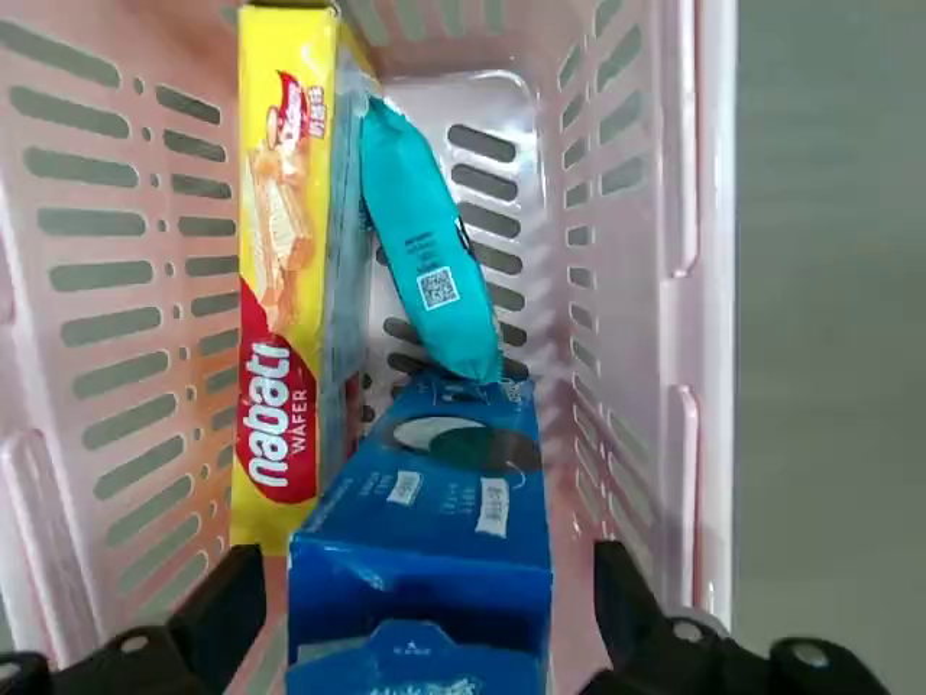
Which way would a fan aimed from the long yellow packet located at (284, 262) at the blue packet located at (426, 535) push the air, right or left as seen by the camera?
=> Right.
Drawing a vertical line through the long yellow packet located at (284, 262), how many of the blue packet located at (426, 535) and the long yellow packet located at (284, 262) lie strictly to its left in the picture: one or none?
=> None.
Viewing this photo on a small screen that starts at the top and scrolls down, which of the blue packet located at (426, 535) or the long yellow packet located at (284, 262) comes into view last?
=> The blue packet.
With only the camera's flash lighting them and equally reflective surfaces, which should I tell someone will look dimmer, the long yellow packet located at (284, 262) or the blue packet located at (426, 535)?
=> The long yellow packet.
